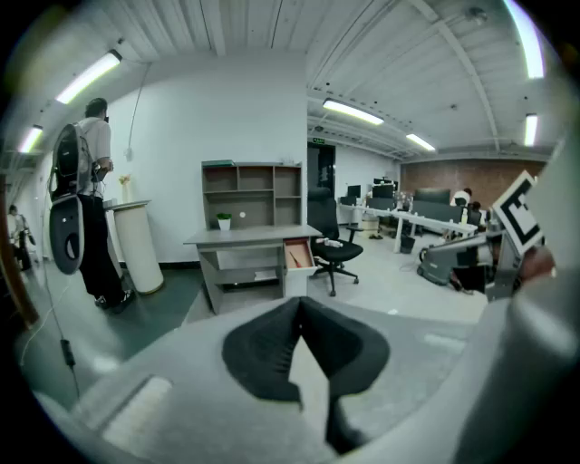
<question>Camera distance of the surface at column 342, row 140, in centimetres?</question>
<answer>344.2 centimetres.</answer>
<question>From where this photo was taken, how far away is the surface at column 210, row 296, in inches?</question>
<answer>37.3 inches.</answer>
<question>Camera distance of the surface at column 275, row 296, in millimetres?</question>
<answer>1311 millimetres.</answer>
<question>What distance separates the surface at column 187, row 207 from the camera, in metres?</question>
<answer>1.107 metres.</answer>
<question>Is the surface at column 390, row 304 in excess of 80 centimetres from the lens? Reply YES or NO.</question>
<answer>YES.</answer>
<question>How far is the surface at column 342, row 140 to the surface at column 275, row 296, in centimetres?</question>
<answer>420.8 centimetres.</answer>
